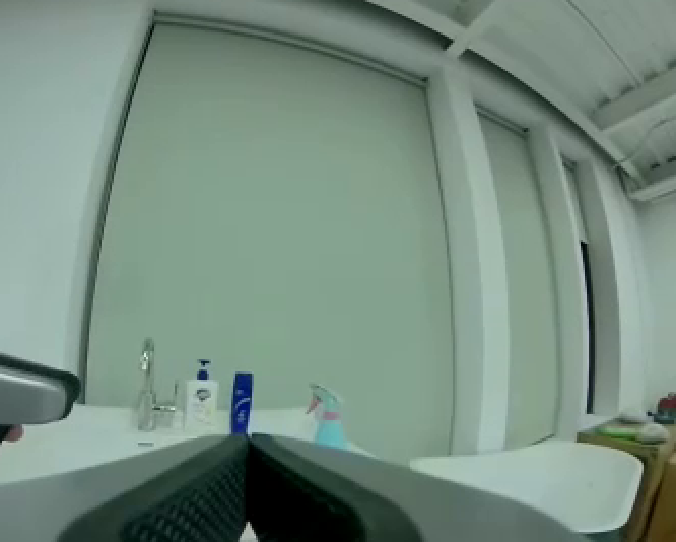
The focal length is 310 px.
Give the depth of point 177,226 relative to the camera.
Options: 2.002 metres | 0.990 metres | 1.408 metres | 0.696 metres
0.990 metres
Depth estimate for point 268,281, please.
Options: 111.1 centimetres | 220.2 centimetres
111.1 centimetres
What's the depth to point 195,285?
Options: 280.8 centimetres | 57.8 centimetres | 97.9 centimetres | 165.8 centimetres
97.9 centimetres
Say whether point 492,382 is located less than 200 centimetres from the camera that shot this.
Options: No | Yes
Yes
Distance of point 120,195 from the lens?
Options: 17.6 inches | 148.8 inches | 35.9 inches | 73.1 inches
35.9 inches
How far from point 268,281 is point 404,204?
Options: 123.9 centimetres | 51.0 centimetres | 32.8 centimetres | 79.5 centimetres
79.5 centimetres
